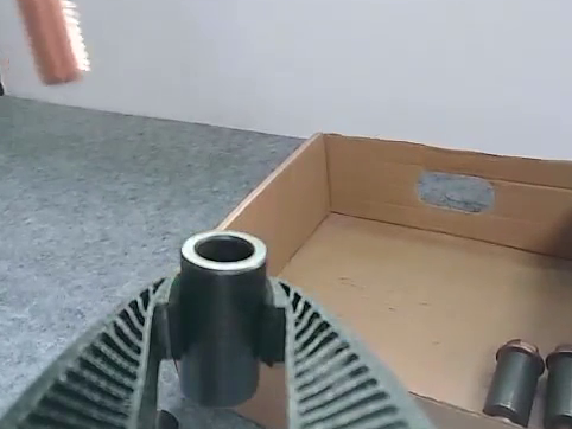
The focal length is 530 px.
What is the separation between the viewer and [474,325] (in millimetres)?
285

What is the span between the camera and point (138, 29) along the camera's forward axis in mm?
560

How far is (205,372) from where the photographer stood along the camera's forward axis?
0.393 ft

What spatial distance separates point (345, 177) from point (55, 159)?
1.097ft

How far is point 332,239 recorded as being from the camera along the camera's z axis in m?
0.36

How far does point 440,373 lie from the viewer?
0.26 metres

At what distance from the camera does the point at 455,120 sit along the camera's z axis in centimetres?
44.2

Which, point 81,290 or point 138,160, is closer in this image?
point 81,290

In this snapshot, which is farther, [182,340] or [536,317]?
[536,317]

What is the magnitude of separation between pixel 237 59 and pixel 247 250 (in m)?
0.43

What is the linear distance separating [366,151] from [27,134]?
44.4cm

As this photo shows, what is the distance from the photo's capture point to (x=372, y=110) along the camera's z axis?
47.5 cm

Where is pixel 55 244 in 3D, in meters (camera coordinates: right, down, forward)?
(-0.177, 0.023, 0.413)

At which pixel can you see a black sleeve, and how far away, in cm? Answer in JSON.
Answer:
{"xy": [220, 308], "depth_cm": 11.3}

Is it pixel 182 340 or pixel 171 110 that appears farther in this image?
pixel 171 110

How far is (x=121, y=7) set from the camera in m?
0.56

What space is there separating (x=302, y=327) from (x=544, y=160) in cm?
25.1

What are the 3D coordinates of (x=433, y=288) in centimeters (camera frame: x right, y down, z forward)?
(8.5, 4.3, 31.1)
